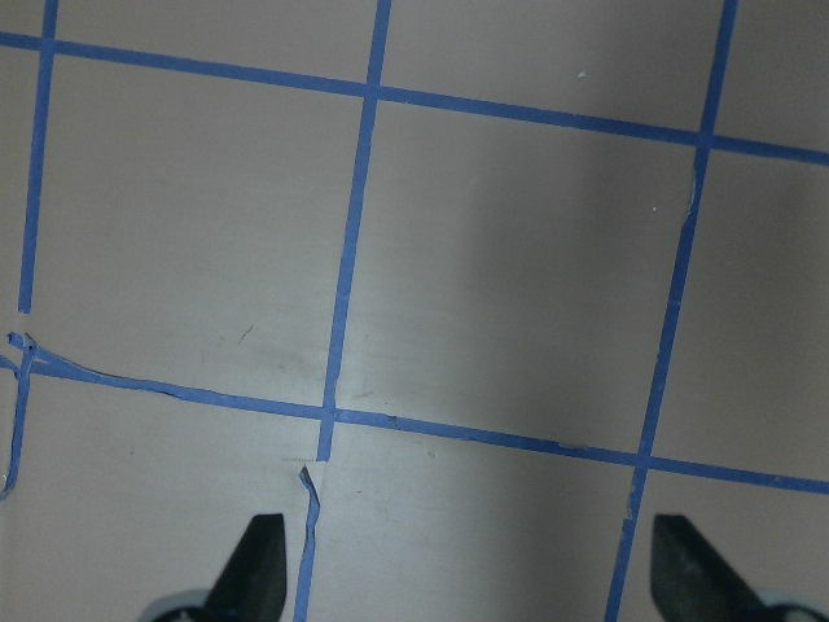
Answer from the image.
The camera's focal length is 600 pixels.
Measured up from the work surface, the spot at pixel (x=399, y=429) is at 0.00 meters.
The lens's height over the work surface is 0.44 meters.
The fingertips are 0.29 meters off the work surface.
